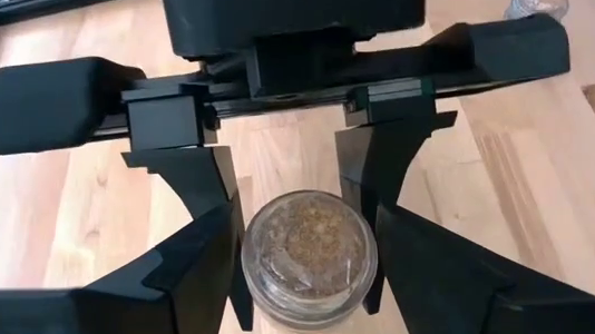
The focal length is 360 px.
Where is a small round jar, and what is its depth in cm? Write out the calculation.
Pixel: (310, 256)
Edge pixels: (259, 211), (356, 308)
Span in pixels = sqrt((356 - 259)^2 + (308 - 211)^2) = 137 px
Actual span ≈ 3.8 cm
Depth = focal length * actual span / span in pixels = 360 * 3.8 / 137 = 10.0 cm
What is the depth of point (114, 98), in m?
0.116
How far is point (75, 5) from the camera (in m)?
0.474
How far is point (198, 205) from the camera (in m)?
0.124
